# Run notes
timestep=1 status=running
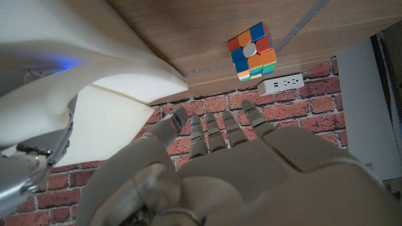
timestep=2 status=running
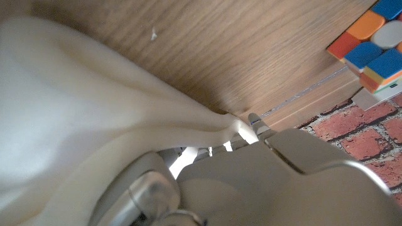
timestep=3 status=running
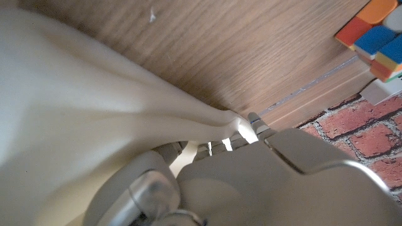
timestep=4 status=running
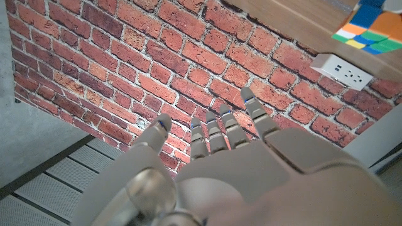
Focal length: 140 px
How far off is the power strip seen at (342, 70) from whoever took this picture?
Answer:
~40.3 cm
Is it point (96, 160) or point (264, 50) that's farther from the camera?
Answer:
point (96, 160)
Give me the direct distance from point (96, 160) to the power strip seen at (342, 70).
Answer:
~192.1 cm
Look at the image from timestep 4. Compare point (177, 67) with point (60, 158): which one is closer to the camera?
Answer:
point (177, 67)
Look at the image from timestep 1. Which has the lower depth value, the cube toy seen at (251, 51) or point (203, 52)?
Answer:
the cube toy seen at (251, 51)
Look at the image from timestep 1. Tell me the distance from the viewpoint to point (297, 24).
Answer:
~21.2 cm
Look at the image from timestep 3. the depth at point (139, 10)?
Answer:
~7.9 cm
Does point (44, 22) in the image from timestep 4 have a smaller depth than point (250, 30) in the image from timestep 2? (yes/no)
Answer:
no
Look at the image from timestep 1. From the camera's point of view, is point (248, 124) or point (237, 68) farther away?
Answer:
point (248, 124)
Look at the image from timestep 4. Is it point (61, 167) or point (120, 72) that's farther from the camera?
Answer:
point (61, 167)
